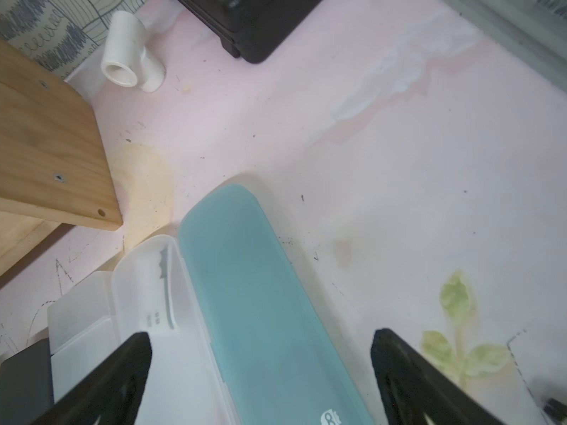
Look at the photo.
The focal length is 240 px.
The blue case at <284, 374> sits 78 millimeters from the gripper's fingertips.
